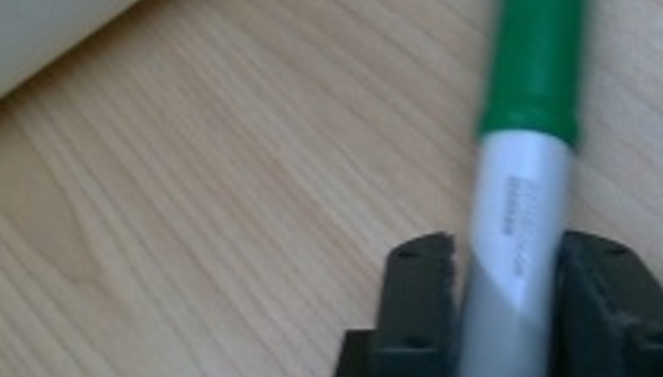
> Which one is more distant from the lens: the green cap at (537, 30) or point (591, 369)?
It's the green cap at (537, 30).
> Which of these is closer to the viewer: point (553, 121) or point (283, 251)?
Point (553, 121), I think.
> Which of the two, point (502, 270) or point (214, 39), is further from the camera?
Point (214, 39), I'd say.
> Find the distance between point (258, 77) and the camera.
I'd say 135 millimetres.
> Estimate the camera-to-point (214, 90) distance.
About 137 millimetres from the camera.
